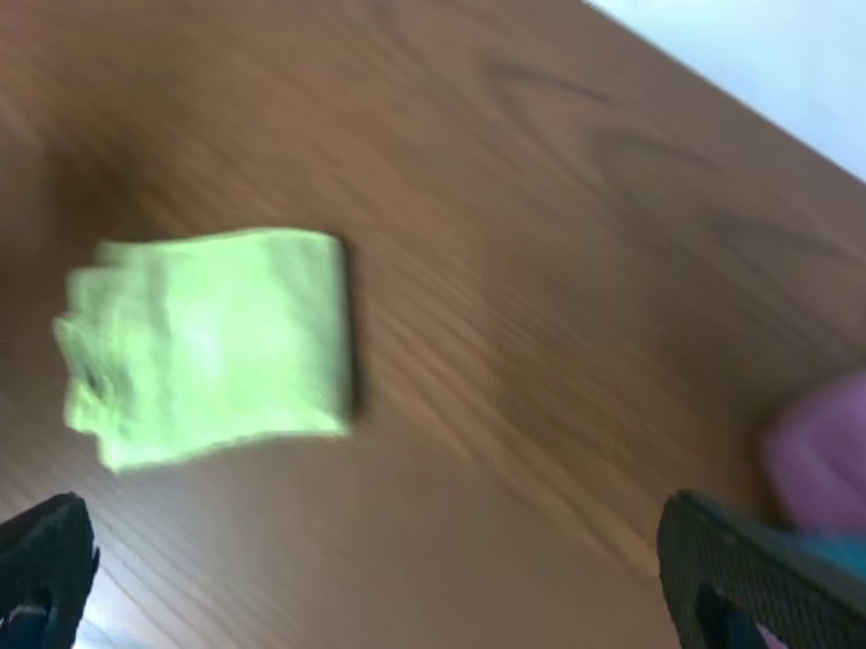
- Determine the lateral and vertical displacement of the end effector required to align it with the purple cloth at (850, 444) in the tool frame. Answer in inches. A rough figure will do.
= right: 12 and down: 6
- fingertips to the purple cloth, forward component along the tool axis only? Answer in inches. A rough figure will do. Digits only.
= 9
